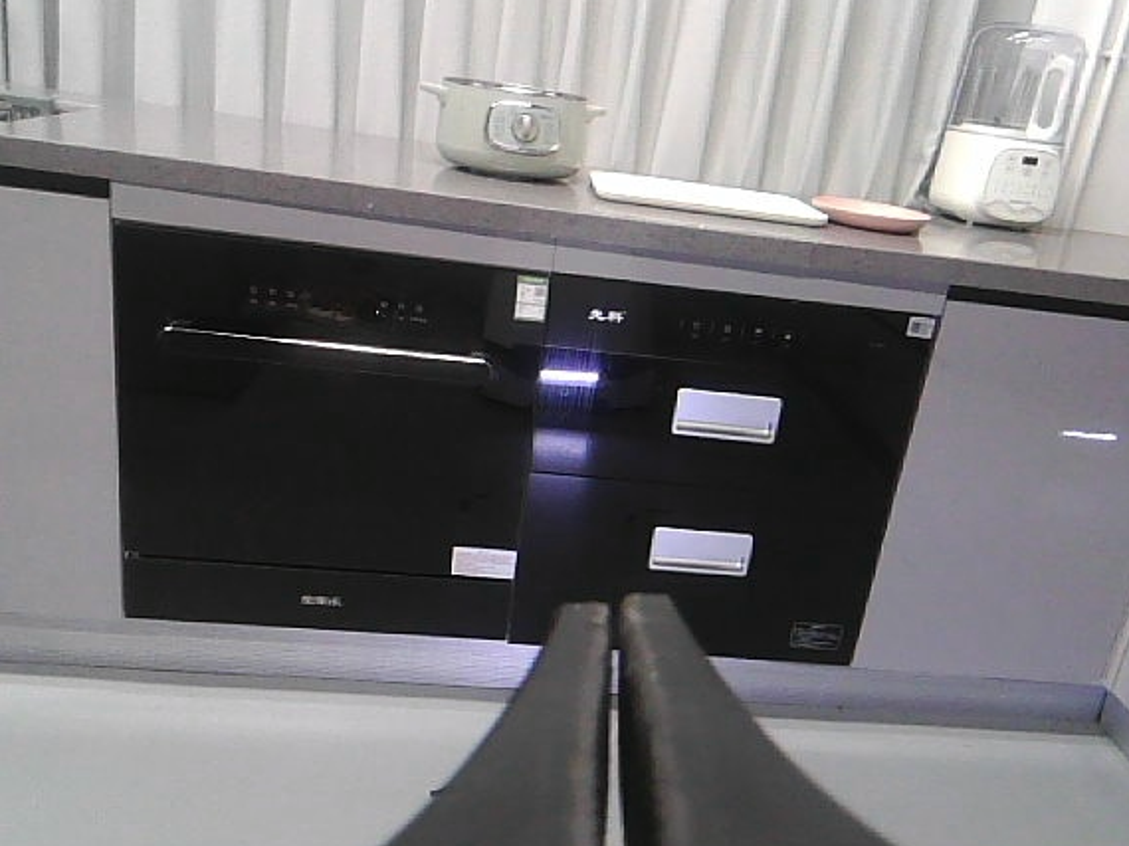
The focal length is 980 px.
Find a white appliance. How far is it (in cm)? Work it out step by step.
Position in the image: (997, 173)
Endpoints: (987, 222), (1026, 26)
Span in the image = √((1026 − 987)² + (222 − 26)²) = 200 px
Physical span ≈ 35.9 cm
Depth = focal length × physical span / span in the image = 980 × 35.9 / 200 = 175.9 cm
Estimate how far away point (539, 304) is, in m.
1.41
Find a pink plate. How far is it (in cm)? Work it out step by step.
Position in the image: (860, 212)
Endpoints: (812, 205), (921, 224)
Span in the image = √((921 − 812)² + (224 − 205)²) = 111 px
Physical span ≈ 17.9 cm
Depth = focal length × physical span / span in the image = 980 × 17.9 / 111 = 158.0 cm
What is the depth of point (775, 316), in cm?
145.4
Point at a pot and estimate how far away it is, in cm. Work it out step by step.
Position in the image: (500, 127)
Endpoints: (500, 172), (514, 86)
Span in the image = √((514 − 500)² + (172 − 86)²) = 87 px
Physical span ≈ 13.0 cm
Depth = focal length × physical span / span in the image = 980 × 13.0 / 87 = 146.4 cm
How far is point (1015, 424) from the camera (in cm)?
154.8
